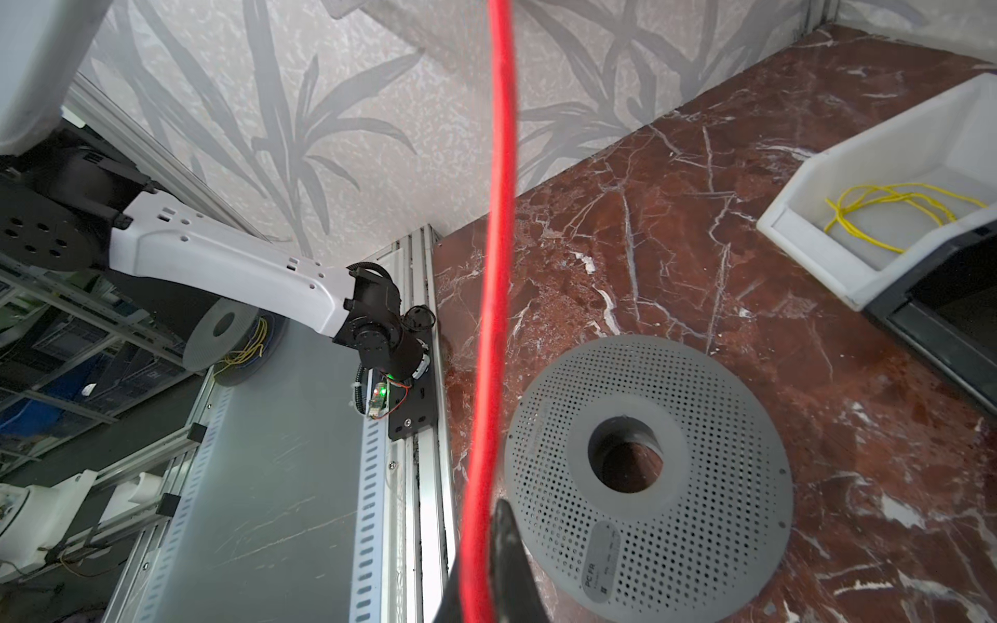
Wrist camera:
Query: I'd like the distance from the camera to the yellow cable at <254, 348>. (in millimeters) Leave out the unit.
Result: 711
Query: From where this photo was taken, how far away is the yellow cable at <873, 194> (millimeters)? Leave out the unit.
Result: 349
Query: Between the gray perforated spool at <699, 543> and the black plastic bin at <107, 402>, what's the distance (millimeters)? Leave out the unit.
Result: 3833
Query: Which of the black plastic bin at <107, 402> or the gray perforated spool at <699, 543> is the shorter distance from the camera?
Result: gray perforated spool
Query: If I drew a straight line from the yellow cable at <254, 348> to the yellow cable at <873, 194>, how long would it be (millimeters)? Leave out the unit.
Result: 944
